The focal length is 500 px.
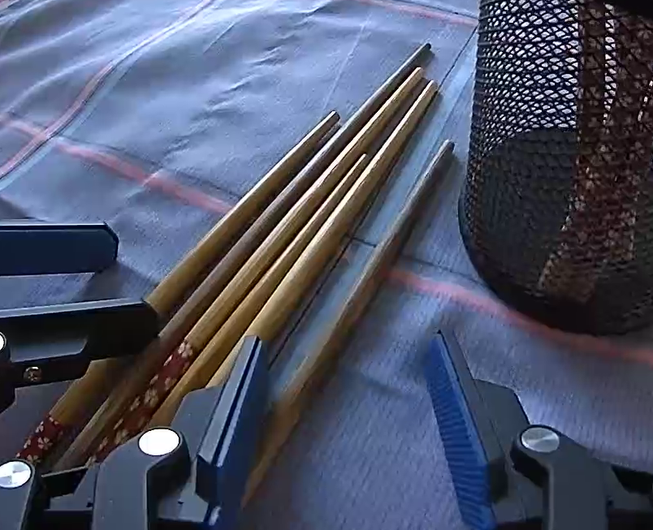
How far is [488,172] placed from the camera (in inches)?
4.61

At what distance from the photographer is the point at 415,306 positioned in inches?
5.34

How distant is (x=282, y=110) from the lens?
0.19m

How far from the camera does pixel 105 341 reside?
0.396 feet

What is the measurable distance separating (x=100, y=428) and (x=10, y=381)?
3.2 cm

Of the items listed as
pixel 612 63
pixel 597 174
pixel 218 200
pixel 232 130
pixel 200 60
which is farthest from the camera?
pixel 200 60

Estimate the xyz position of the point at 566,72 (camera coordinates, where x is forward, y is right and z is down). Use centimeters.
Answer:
(7.7, 4.3, -3.4)

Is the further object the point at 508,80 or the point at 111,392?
the point at 111,392

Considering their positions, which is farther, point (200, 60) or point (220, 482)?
point (200, 60)

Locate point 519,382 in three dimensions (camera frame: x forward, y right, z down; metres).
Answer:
(0.119, 0.049, 0.031)

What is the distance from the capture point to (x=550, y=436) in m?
0.08

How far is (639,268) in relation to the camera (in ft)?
0.33

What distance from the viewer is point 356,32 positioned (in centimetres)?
21.8

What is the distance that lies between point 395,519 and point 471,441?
0.121ft

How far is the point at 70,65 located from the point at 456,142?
222 mm

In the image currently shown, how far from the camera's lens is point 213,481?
0.243ft

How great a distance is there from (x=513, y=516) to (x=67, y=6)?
1.287 feet

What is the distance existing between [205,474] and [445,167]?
0.13m

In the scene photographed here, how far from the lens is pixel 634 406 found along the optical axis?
10.7 centimetres

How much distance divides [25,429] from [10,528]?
0.274 ft

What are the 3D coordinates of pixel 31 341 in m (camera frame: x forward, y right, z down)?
(0.106, -0.072, 0.020)

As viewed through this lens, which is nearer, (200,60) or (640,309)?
(640,309)

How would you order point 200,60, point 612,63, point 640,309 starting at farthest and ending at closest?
point 200,60
point 640,309
point 612,63
